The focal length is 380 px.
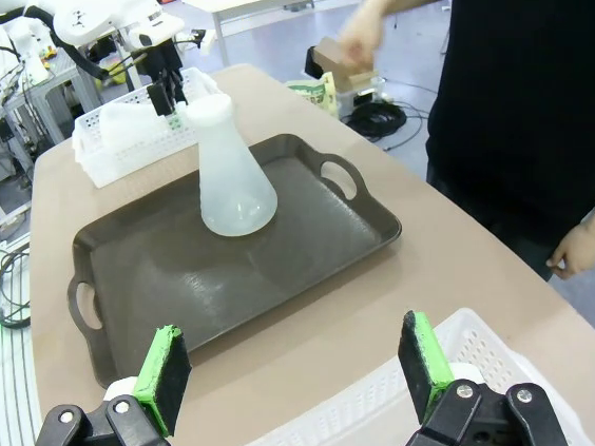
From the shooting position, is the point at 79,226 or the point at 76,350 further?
the point at 79,226

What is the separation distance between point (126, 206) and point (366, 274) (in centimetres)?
36.1

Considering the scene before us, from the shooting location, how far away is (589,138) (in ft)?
1.281

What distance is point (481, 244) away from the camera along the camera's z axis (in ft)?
1.442

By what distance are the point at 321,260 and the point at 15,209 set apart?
8.896 feet

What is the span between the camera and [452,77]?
537 mm

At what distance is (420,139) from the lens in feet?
6.663

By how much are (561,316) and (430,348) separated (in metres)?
0.361

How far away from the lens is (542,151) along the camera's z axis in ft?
1.477

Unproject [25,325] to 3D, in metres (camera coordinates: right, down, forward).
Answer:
(-0.540, 0.198, 0.605)

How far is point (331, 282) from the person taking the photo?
43.0 centimetres

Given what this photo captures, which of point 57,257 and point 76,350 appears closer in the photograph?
point 76,350

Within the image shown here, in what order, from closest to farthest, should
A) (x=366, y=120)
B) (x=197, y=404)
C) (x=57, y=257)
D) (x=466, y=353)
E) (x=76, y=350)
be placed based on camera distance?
(x=466, y=353) → (x=197, y=404) → (x=76, y=350) → (x=57, y=257) → (x=366, y=120)

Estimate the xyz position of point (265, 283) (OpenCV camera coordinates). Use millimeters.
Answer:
(-37, 69, 437)

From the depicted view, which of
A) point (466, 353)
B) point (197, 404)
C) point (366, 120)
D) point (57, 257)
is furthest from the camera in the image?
point (366, 120)

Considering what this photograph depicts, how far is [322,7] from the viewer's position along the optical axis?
14.929 ft

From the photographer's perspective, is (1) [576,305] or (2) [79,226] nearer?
(2) [79,226]

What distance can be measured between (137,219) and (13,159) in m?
2.865

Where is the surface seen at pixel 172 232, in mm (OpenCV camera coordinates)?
(-175, 12, 517)

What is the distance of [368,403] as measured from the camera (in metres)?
0.298

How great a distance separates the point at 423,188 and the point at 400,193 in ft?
0.119

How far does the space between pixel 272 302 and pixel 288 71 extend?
2973 millimetres

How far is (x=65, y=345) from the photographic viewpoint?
1.332 feet
